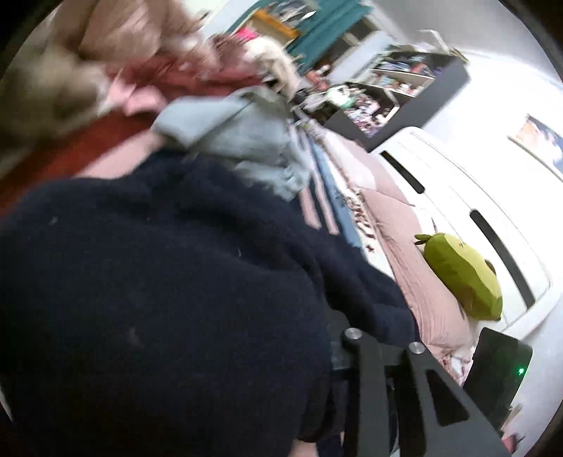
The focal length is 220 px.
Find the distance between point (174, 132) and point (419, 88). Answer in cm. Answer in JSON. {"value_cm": 183.1}
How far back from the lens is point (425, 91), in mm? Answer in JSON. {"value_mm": 1069}
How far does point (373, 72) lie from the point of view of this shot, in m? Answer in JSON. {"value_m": 1.818}
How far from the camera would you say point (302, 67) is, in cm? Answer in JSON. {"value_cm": 206.4}
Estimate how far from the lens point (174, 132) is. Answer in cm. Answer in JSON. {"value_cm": 18.9}
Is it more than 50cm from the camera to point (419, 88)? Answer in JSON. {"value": true}
